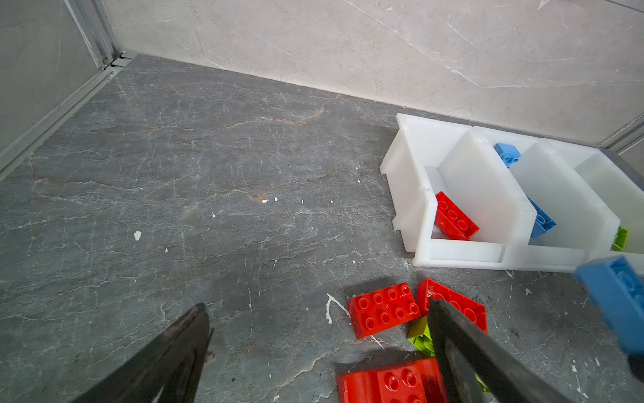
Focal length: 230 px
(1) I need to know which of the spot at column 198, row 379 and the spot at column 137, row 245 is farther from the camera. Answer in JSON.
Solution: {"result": "spot at column 137, row 245"}
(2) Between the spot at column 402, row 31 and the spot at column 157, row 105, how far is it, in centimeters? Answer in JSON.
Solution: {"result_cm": 43.3}
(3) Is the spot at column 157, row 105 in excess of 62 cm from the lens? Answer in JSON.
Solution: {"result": false}
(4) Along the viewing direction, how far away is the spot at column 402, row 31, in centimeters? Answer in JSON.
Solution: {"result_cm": 41.7}
